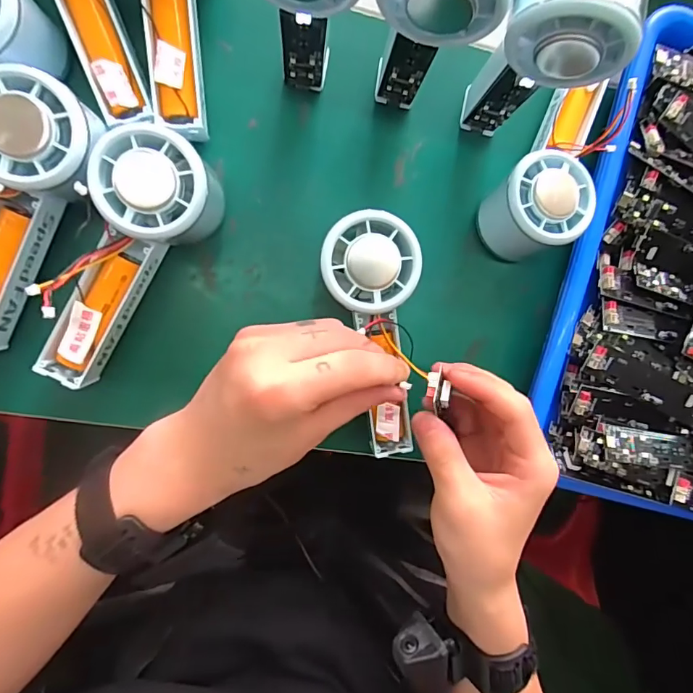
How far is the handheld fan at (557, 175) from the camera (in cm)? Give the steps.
Opposite edges: (636, 79), (493, 255)
Physical size ≈ 15.1 cm
Size in the image = sqrt((636 - 493)^2 + (255 - 79)^2) = 227 px
Focal length ≈ 460 px
Distance = focal length * physical size / size in the image = 460 * 15.1 / 227 = 30.6 cm
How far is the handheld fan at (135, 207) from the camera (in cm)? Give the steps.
Opposite edges: (150, 122), (77, 390)
Physical size ≈ 16.4 cm
Size in the image = sqrt((150 - 77)^2 + (390 - 122)^2) = 278 px
Distance = focal length * physical size / size in the image = 460 * 16.4 / 278 = 27.1 cm
